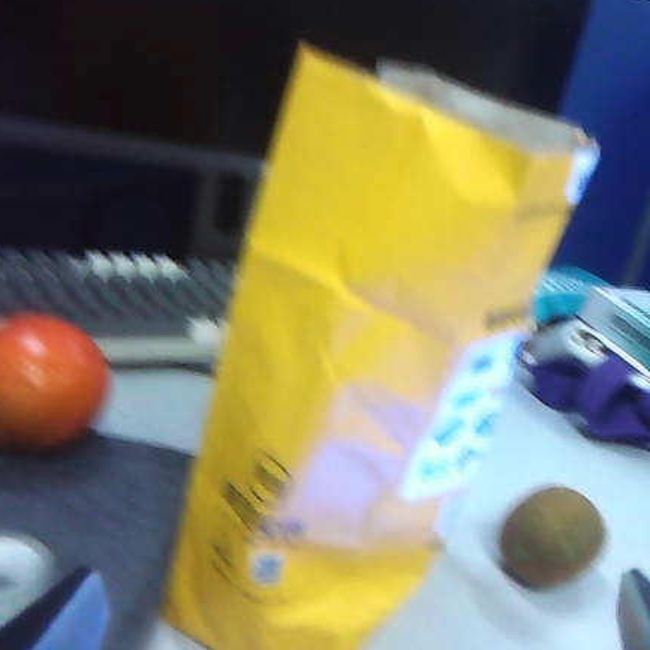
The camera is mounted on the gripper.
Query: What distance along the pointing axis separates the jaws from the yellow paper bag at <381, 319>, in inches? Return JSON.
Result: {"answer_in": 6}
